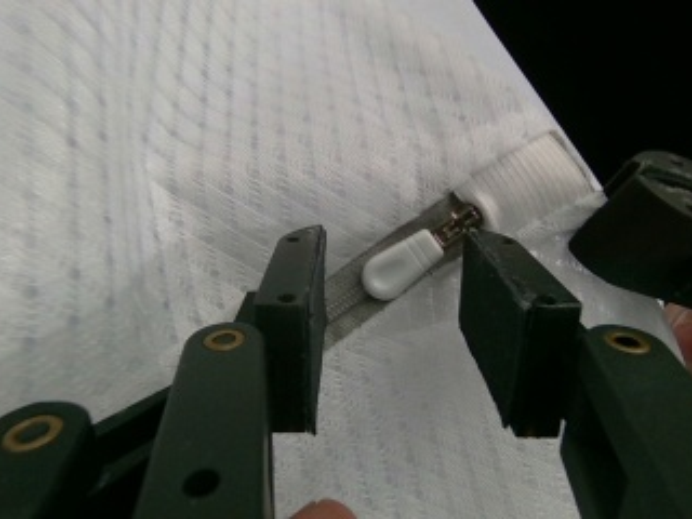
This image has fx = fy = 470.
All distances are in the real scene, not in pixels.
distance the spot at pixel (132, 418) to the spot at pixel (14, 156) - 67 mm.
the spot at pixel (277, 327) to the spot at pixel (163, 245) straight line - 54 mm.
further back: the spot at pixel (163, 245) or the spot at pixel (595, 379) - The spot at pixel (163, 245).
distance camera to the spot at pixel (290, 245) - 94 mm.
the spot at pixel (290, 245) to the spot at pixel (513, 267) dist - 42 mm.
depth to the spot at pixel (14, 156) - 97 mm.
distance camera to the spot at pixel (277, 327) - 74 mm.
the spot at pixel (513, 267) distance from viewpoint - 82 mm.
